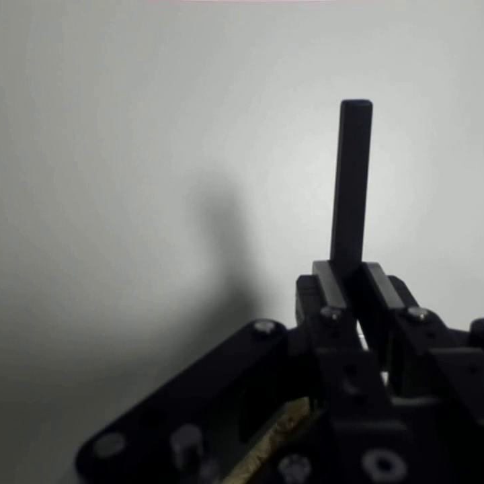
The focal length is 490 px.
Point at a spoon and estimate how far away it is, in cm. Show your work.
Pixel: (352, 178)
Edge pixels: (344, 278), (357, 99)
Size in the image = sqrt((357 - 344)^2 + (278 - 99)^2) = 179 px
Real size ≈ 5.9 cm
Distance from the camera = focal length * real size / size in the image = 490 * 5.9 / 179 = 16.2 cm
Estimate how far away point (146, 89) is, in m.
0.233
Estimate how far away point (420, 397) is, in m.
0.108
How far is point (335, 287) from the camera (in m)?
0.148
